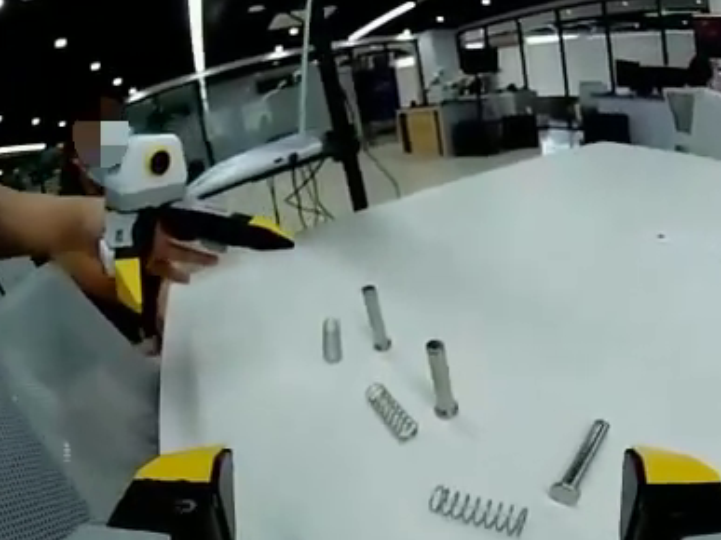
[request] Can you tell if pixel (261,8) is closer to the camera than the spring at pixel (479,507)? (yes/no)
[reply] No.
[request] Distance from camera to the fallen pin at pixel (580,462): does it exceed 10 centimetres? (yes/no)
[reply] Yes.
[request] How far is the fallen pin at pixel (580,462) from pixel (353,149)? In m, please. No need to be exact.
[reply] 0.76 metres.
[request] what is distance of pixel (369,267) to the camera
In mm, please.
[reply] 521 millimetres.
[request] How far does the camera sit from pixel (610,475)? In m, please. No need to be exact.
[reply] 0.17 metres.
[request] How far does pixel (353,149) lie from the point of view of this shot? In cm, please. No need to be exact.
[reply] 83 centimetres.
